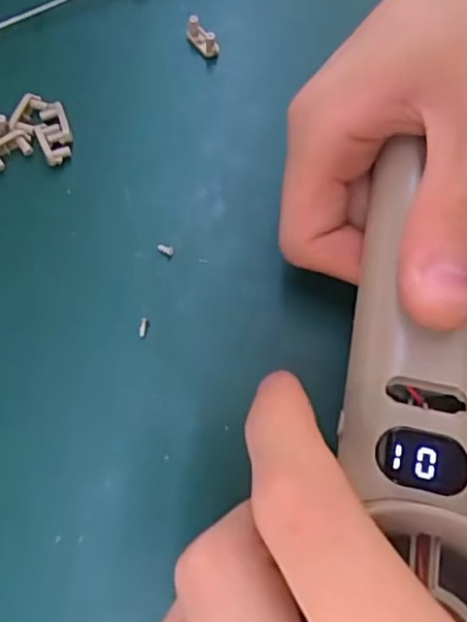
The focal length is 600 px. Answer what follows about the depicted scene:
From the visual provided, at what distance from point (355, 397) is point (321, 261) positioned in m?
0.048

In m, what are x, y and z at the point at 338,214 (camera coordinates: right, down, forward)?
(0.032, -0.030, 0.181)

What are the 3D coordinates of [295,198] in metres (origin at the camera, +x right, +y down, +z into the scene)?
(0.019, -0.034, 0.181)

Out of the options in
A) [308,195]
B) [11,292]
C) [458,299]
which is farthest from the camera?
[11,292]

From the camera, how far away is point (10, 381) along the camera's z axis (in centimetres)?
19.2

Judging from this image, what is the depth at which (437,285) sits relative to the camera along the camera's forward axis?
0.146 metres

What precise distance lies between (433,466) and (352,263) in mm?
65

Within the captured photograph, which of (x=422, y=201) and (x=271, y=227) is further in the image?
(x=271, y=227)

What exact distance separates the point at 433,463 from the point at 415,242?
2.03 inches

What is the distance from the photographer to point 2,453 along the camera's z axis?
0.604 feet

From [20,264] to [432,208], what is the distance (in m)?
0.138

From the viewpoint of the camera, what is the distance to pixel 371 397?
15.1 centimetres

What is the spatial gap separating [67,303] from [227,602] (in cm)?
12.1

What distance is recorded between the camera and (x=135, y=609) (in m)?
0.168

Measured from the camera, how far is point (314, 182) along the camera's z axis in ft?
0.577

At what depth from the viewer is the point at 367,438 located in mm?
149

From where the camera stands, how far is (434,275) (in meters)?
0.146

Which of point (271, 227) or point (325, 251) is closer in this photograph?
point (325, 251)

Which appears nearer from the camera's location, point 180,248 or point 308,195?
point 308,195

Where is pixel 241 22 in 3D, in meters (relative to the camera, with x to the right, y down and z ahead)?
(0.004, -0.125, 0.248)

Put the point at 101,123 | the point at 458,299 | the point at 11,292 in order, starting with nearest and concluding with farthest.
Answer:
1. the point at 458,299
2. the point at 11,292
3. the point at 101,123

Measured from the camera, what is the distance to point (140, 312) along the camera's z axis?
20.3 cm

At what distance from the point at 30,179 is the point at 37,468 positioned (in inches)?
4.12
